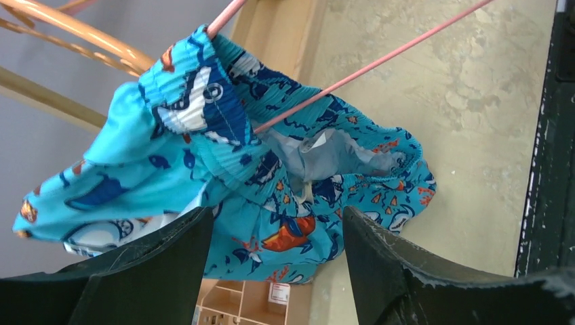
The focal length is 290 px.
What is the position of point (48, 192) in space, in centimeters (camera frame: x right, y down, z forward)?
(-12.3, 1.4, 14.6)

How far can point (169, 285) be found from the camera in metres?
0.096

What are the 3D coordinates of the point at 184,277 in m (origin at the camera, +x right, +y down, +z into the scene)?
(-0.040, 0.042, 0.109)

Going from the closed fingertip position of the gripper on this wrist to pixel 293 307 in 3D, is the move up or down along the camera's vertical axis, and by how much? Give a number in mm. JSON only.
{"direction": "down", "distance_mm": 192}

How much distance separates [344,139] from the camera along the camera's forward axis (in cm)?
25.9

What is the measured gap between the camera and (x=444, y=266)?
0.076 m

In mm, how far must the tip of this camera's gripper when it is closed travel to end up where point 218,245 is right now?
67

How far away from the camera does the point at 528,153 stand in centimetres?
43.2

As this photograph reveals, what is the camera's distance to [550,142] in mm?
421

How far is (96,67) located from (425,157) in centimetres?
64.2

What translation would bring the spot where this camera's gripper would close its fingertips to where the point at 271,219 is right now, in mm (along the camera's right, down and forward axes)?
(-6, 13, 56)

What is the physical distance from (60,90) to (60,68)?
40 mm

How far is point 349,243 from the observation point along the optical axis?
0.133 metres

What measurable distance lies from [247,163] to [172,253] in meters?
0.076

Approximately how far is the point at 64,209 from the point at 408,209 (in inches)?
15.59

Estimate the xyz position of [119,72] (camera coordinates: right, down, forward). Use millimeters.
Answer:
(-363, -195, 607)

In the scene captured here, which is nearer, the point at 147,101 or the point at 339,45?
the point at 147,101

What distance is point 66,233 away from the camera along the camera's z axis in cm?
15.7

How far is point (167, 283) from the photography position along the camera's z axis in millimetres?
95

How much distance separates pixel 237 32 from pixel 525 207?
0.722 meters

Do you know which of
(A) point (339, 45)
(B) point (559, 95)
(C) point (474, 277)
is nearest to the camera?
(C) point (474, 277)

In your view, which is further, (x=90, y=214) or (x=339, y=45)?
(x=339, y=45)

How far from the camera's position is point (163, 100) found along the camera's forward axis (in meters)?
0.143

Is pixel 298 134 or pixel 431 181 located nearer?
pixel 298 134

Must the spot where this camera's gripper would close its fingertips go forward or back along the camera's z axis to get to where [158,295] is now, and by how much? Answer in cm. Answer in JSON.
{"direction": "back", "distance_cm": 6.1}

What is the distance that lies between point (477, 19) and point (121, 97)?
0.618 m

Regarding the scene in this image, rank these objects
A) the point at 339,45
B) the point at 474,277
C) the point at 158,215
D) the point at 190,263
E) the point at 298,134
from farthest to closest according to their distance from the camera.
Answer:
the point at 339,45 → the point at 298,134 → the point at 158,215 → the point at 190,263 → the point at 474,277
